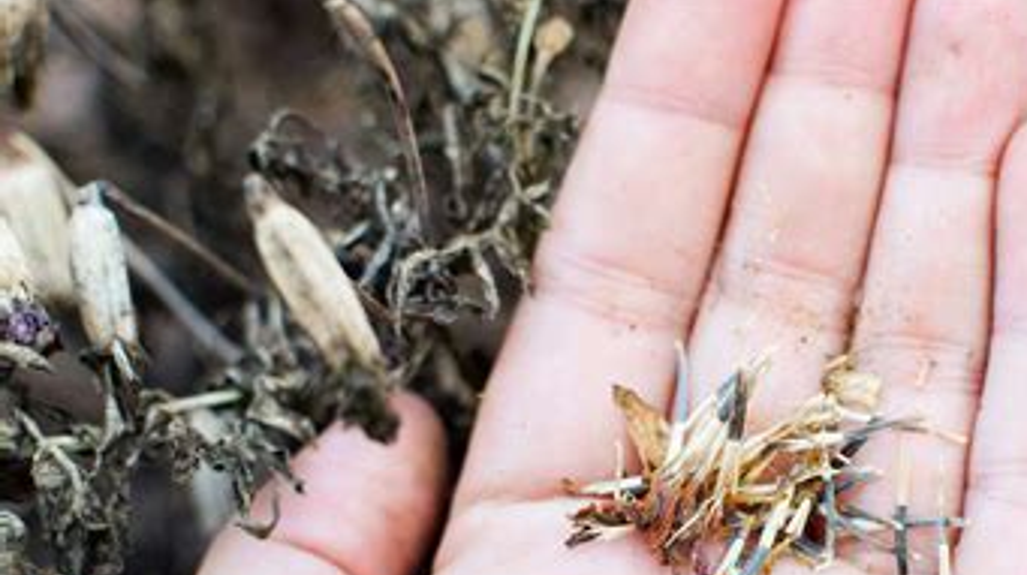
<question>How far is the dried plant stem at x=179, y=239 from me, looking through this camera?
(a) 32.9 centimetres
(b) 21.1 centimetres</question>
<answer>a</answer>
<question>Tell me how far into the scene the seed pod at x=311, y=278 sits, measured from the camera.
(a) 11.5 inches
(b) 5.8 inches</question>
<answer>a</answer>
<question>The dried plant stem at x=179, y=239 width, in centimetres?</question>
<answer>0.2 centimetres</answer>
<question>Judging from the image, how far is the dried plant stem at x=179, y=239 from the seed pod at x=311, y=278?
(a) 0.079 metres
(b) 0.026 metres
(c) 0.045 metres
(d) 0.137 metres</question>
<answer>c</answer>
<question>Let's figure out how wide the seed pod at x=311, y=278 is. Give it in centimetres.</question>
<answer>0.8 centimetres</answer>
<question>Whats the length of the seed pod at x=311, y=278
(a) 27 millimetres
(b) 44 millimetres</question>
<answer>a</answer>
